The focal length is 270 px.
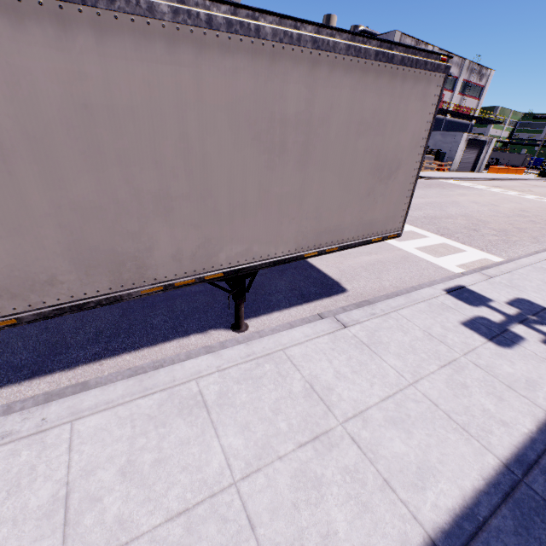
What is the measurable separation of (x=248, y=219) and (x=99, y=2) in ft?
7.41

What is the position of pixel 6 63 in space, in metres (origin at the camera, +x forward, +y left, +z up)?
(2.01, 1.96, 1.54)

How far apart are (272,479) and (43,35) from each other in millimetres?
4045

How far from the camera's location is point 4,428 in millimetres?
2621

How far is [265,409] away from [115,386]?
175cm

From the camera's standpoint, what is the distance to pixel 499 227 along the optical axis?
13.0 meters

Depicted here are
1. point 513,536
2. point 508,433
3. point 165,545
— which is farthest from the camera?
point 508,433

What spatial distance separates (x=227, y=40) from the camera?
261 centimetres

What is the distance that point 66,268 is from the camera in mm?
2789

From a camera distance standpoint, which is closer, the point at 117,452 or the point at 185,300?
the point at 117,452

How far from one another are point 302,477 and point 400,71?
5.00 meters

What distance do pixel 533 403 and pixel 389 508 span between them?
266cm

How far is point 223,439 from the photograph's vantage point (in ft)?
9.02

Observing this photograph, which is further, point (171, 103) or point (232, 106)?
point (232, 106)

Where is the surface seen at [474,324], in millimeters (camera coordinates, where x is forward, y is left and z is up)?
(5008, -3701, -947)

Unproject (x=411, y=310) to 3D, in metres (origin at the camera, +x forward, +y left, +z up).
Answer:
(5.24, -2.66, -0.71)

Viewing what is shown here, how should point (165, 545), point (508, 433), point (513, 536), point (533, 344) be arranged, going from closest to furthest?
1. point (165, 545)
2. point (513, 536)
3. point (508, 433)
4. point (533, 344)

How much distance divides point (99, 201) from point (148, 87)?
115cm

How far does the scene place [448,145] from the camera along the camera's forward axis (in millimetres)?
37500

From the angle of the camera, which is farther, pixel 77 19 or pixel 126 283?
pixel 126 283

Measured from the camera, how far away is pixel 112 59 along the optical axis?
227cm

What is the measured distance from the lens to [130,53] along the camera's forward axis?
2.31 m

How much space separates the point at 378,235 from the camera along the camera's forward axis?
5055mm
